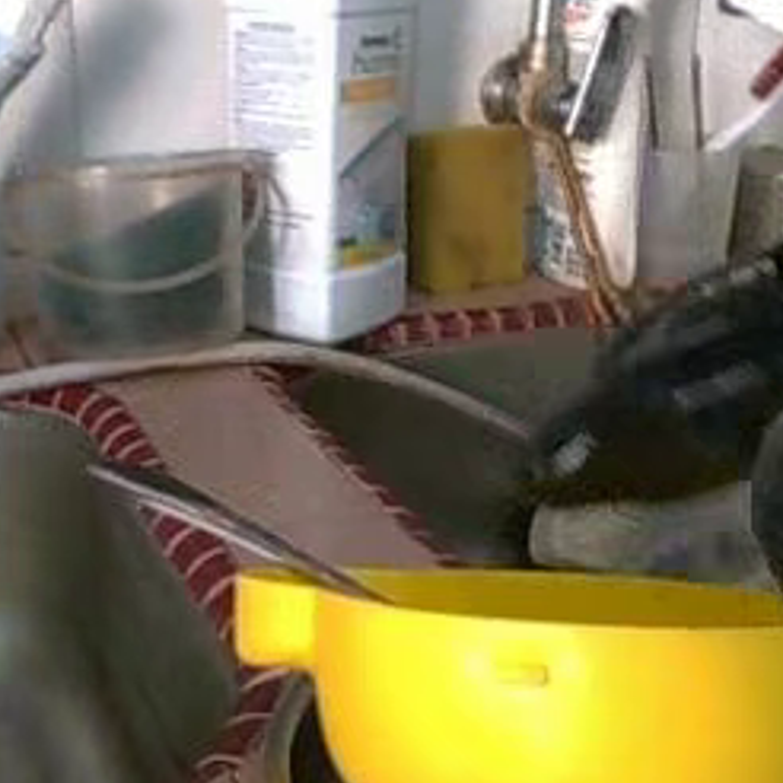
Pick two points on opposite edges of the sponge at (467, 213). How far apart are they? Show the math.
Physical size ≈ 9.3 cm
Endpoints: (467, 128), (467, 288)
Size in pixels = 288 - 128 = 160 px
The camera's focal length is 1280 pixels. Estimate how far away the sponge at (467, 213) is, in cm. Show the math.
Distance = focal length × physical size / size in pixels = 1280 × 9.3 / 160 = 74.4 cm
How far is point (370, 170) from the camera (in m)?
0.644
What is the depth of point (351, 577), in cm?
29.8
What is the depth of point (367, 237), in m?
0.651
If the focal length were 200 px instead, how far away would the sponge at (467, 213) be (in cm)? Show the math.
Distance = focal length × physical size / size in pixels = 200 × 9.3 / 160 = 11.6 cm
